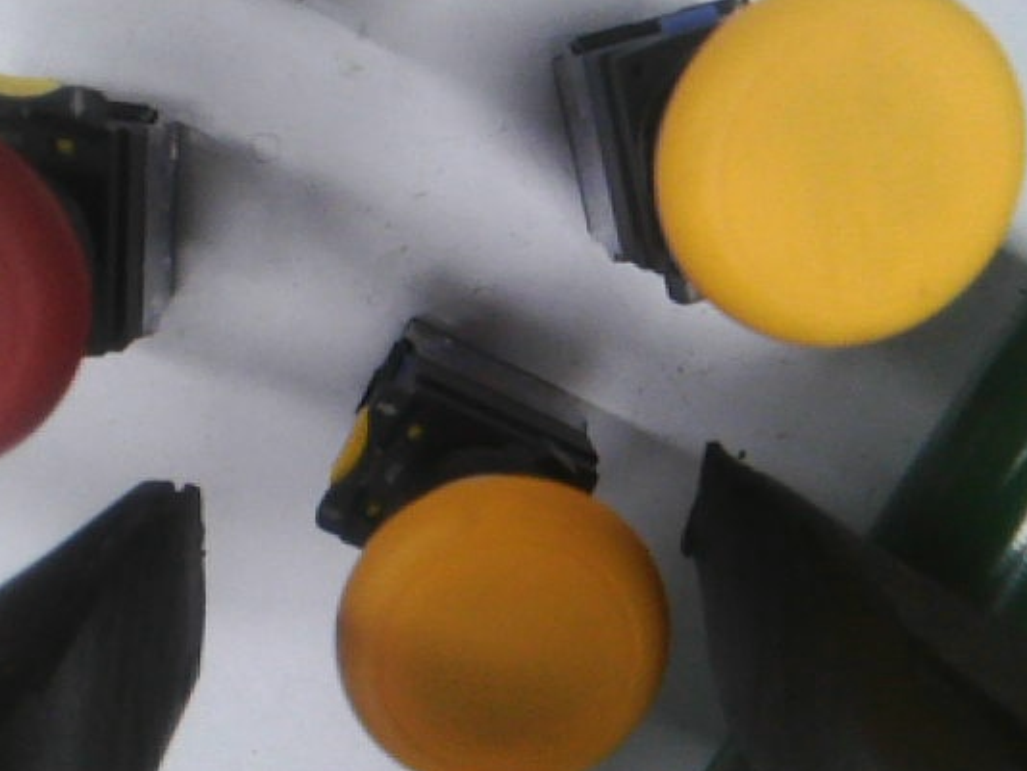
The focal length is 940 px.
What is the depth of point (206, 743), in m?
0.192
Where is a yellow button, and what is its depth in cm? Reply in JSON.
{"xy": [841, 149], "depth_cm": 9.7}
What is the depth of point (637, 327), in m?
0.180
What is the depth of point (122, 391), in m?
0.175
